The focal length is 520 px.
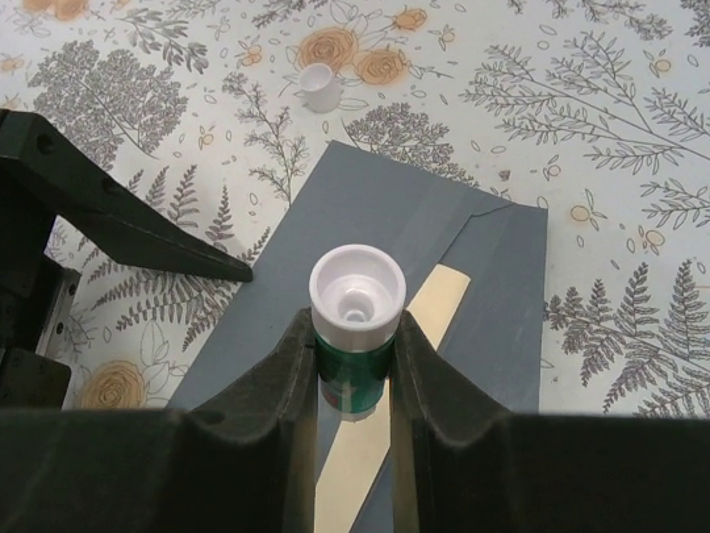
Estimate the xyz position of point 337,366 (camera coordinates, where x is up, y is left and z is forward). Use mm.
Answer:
(-23, 4, 119)

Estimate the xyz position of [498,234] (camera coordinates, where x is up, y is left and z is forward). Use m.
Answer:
(0.015, -0.070, 0.249)

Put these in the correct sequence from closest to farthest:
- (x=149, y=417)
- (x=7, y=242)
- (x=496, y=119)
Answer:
(x=149, y=417)
(x=7, y=242)
(x=496, y=119)

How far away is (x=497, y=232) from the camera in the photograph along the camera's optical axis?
25.0cm

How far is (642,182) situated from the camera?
24.1 centimetres

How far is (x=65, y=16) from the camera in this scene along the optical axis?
0.411 metres

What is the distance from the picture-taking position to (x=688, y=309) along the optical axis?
216 mm

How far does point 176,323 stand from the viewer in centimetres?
27.6

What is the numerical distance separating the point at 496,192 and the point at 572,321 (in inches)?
2.90

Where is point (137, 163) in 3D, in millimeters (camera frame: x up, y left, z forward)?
(65, 138, 327)

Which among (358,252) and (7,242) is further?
(7,242)

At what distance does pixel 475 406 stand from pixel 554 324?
16.0cm

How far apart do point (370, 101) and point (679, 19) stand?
172mm

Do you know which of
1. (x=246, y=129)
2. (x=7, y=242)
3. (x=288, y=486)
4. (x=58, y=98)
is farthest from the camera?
(x=58, y=98)

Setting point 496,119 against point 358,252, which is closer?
point 358,252

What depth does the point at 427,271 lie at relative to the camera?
0.823 ft

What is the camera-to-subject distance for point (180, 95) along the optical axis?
341 millimetres

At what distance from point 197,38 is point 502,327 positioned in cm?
28.7

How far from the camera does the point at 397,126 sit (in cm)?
28.8

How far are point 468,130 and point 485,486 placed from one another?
254 millimetres

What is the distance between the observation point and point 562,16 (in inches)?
11.38

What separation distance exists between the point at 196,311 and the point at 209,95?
0.485 ft

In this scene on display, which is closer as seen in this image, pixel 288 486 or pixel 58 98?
pixel 288 486
